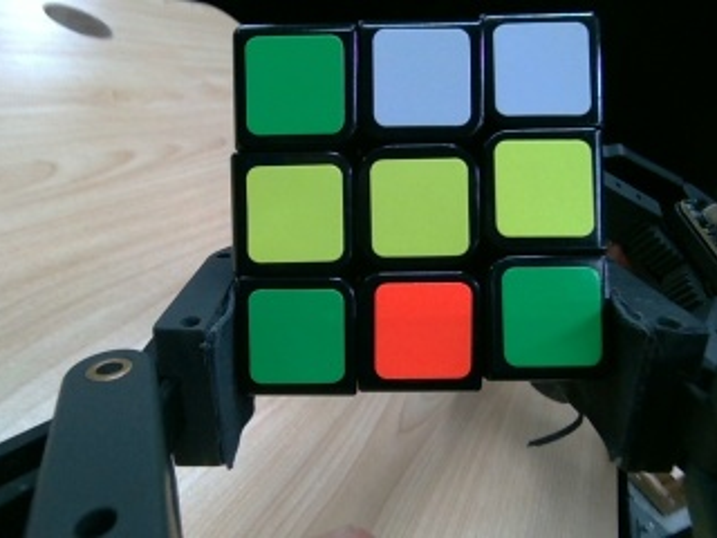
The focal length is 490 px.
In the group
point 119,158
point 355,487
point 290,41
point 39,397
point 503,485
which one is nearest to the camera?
point 290,41

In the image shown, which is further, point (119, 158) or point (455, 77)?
point (119, 158)

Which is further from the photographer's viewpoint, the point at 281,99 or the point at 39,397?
the point at 39,397

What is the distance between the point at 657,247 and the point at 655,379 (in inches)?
5.47

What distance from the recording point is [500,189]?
0.079 metres

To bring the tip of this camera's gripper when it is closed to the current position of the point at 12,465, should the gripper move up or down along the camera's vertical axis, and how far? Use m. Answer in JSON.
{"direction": "down", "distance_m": 0.020}

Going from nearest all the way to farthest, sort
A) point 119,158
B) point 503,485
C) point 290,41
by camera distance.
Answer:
point 290,41 → point 503,485 → point 119,158

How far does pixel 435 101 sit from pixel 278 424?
161 mm

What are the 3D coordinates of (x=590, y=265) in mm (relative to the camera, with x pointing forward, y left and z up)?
(80, -38, 1)

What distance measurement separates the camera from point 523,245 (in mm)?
80

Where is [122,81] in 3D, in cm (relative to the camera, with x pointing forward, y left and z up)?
(34.6, 17.1, 13.5)

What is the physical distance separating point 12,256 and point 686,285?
0.263m

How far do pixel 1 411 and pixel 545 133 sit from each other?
6.90 inches

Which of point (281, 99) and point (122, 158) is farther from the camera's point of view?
point (122, 158)

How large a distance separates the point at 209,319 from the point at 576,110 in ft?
0.220

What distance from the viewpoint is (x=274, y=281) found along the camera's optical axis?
0.083m

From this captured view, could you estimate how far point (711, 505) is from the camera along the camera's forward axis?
6.4 cm

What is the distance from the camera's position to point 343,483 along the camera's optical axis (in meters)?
0.198

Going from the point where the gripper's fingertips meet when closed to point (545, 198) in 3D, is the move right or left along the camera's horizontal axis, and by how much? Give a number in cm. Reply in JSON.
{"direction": "right", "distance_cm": 2.1}

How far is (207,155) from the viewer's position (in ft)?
1.085

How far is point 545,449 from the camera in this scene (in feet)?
0.939

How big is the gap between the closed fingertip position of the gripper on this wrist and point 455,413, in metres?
0.177

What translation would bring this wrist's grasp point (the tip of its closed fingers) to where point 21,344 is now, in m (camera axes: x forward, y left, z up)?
(0.058, 0.130, -0.021)

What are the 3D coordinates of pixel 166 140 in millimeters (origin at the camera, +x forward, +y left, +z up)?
(319, 127, 86)

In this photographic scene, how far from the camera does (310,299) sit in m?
0.082

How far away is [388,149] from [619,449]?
61mm

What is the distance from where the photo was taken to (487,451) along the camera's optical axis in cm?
25.8
